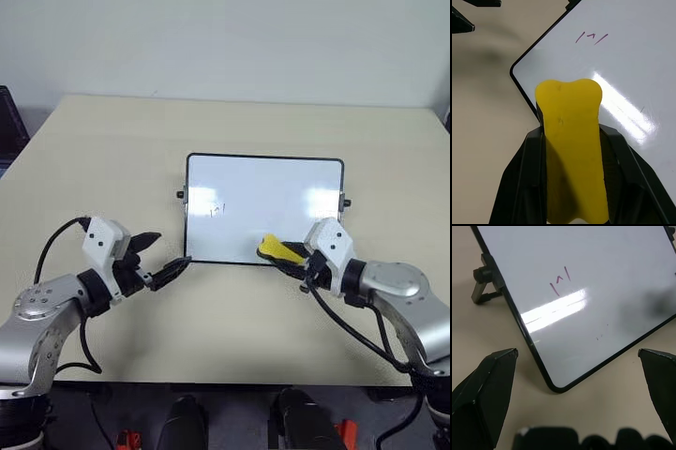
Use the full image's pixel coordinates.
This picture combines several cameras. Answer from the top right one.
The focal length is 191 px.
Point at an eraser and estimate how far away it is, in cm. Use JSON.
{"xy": [573, 159], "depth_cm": 8.1}
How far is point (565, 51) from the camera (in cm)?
21.2
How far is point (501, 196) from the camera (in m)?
0.06
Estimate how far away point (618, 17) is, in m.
0.19
